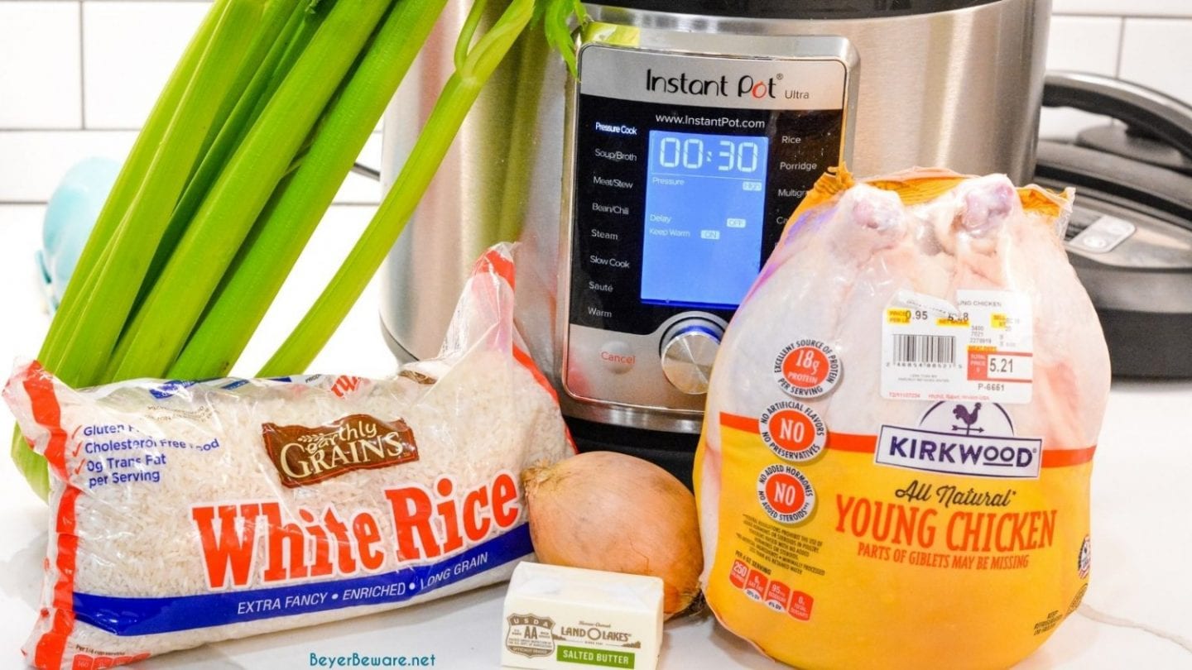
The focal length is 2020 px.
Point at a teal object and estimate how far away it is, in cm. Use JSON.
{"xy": [72, 222], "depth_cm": 116.2}
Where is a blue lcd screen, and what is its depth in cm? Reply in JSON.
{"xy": [704, 218], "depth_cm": 87.9}
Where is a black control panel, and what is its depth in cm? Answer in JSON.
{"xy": [683, 198], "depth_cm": 87.7}
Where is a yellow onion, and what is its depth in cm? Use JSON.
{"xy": [617, 521], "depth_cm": 84.3}
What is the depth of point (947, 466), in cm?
78.2
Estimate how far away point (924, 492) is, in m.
0.78
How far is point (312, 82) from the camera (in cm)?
87.5
